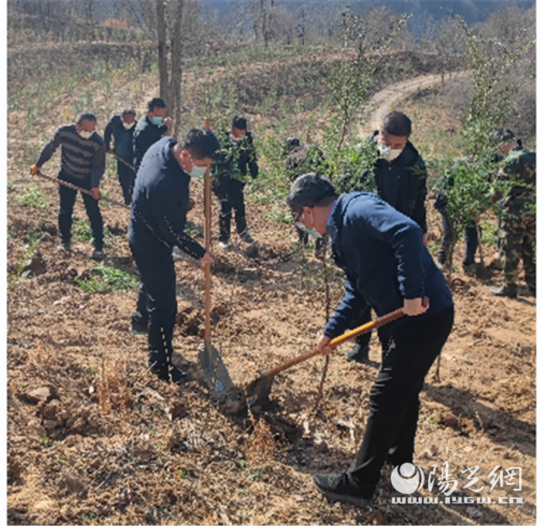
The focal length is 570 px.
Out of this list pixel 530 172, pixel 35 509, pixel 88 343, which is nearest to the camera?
pixel 35 509

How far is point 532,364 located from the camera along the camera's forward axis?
17.8ft

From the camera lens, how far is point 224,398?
424cm

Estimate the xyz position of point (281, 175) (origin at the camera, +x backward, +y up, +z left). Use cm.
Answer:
(-500, 78, -10)

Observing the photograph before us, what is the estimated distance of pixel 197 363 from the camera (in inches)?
196

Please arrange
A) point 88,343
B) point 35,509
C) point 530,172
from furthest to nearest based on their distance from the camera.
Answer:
point 530,172, point 88,343, point 35,509

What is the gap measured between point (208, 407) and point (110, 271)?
333 centimetres

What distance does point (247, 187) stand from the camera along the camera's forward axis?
1130 centimetres

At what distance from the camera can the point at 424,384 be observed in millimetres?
4910

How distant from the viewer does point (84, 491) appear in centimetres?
321

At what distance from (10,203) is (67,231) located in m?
2.15

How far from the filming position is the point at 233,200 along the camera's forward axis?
8023 millimetres

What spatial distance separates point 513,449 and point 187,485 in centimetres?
236

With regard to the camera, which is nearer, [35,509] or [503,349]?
[35,509]

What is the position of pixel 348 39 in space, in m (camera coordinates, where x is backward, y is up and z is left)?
(-7.56, 2.99, -1.04)

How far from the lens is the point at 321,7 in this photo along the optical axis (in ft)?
255

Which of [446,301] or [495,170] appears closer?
[446,301]

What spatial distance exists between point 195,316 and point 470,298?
3447 mm

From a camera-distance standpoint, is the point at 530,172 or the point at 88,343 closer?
the point at 88,343

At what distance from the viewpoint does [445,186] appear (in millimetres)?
4789

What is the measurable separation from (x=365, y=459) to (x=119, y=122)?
280 inches

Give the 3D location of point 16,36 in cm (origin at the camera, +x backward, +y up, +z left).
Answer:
(-2781, 1111, 1248)

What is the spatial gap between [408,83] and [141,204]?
2685 centimetres
